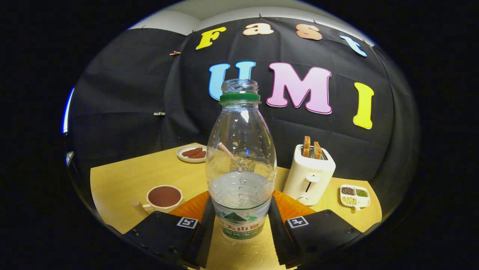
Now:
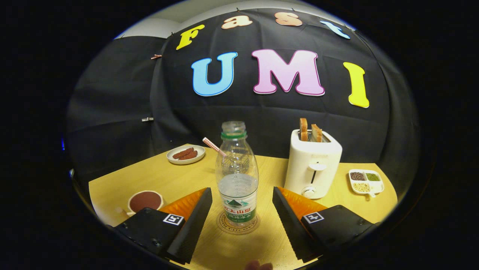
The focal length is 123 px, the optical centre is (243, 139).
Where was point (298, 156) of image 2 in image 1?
[298, 168]
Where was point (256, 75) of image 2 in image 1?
[270, 87]
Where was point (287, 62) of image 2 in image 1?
[301, 78]
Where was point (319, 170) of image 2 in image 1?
[314, 181]
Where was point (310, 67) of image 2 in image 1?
[322, 85]
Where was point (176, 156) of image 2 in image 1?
[186, 154]
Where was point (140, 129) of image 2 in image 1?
[150, 123]
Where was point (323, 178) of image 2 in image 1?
[316, 189]
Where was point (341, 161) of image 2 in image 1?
[334, 176]
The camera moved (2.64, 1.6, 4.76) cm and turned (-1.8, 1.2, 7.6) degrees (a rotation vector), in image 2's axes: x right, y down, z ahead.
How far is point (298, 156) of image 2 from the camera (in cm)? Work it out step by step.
Same point in image 1: (298, 168)
Lens distortion: too large to triangulate
Depth by eye ≈ 22.2 cm
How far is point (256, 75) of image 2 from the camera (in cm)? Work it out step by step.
Same point in image 1: (270, 87)
Lens distortion: too large to triangulate
Depth by eye ≈ 51.4 cm
